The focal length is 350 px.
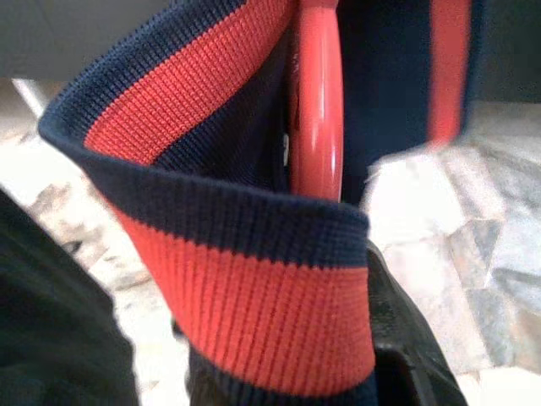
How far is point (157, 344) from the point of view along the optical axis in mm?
727

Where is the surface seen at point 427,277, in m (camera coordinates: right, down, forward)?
(0.365, 0.178, 0.805)

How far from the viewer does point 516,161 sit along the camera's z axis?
1.040 m

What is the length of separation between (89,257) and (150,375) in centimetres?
33.4

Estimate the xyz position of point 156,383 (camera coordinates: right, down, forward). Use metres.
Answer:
(-0.234, 0.366, 0.683)

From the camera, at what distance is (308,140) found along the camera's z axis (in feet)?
0.215

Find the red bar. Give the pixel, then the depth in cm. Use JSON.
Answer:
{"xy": [316, 102], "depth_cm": 6.5}

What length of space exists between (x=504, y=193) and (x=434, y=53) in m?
1.057

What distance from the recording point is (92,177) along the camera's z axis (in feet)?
0.176

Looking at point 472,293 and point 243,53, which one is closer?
point 243,53

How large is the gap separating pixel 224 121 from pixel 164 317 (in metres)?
0.778

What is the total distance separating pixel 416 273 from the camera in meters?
0.809

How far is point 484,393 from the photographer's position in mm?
662

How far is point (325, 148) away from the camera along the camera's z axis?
65 mm

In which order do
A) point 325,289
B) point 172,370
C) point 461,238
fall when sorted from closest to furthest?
1. point 325,289
2. point 172,370
3. point 461,238

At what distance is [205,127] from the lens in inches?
2.72

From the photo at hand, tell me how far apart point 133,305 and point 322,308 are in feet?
2.693

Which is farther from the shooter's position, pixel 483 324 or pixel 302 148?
pixel 483 324
